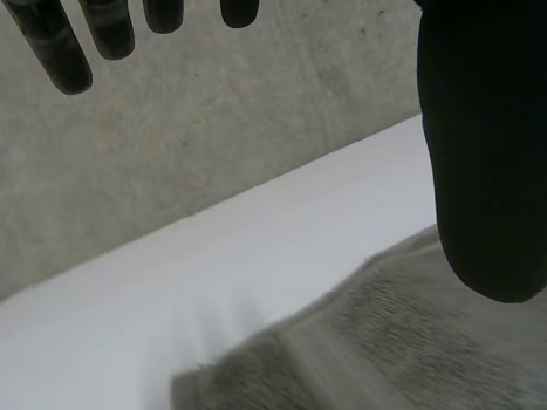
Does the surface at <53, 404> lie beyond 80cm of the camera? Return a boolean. false
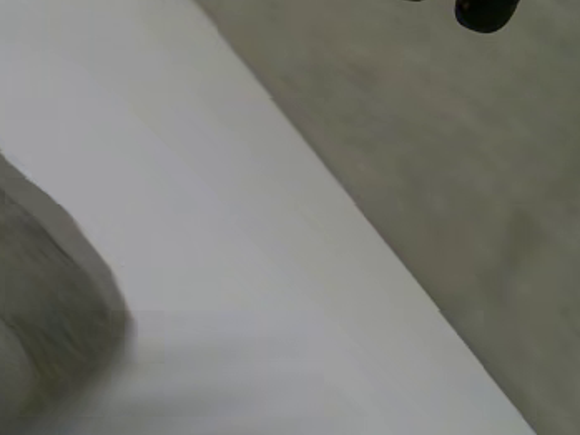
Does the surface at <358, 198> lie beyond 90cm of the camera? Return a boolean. false
